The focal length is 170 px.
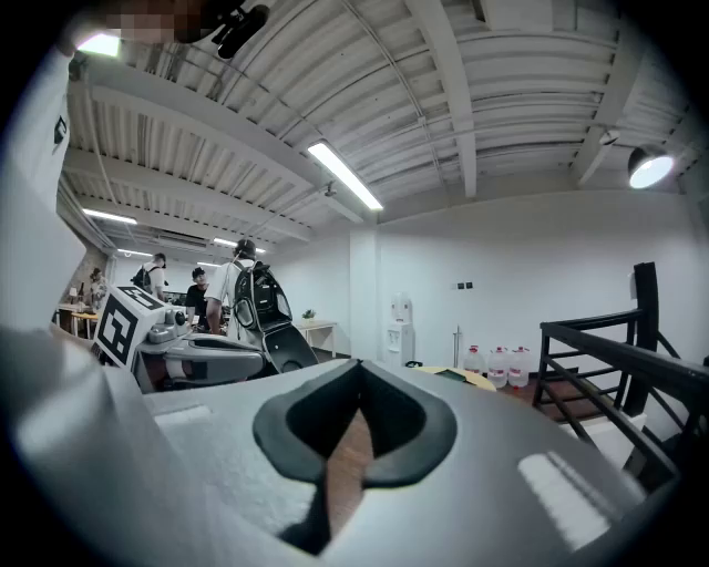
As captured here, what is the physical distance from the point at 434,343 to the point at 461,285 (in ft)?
3.01

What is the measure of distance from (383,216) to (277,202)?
1891mm

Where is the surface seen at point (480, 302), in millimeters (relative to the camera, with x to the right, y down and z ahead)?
(1608, 306, 1950)

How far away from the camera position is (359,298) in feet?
8.96

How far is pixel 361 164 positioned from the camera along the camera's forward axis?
1903 millimetres

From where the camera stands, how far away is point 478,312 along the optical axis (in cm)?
195.0

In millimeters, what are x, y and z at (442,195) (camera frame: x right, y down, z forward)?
(1261, -1304, 2252)

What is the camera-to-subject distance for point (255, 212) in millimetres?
2617

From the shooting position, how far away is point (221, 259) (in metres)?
4.34

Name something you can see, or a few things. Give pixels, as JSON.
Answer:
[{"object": "table", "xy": [473, 381]}]

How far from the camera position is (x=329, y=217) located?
335.6 cm

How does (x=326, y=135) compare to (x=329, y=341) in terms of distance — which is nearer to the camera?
(x=326, y=135)

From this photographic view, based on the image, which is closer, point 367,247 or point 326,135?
point 326,135

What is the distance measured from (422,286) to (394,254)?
2.259 feet

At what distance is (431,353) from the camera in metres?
2.21

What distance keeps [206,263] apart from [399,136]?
577.0 cm

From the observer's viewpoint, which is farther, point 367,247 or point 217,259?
point 217,259

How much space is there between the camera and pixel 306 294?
147.44 inches
